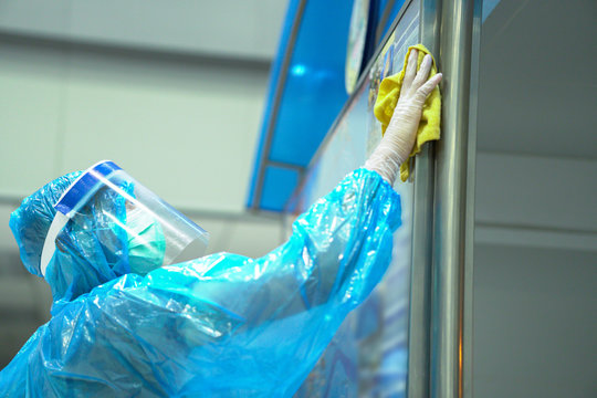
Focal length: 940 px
* **length of the white latex glove at (404,119):** 0.21 m
* **true distance the face shield at (122,222) to the white latex glove at (404,119):** 0.52 m
* **lens-to-white latex glove at (404,119) distance:** 1.52 m
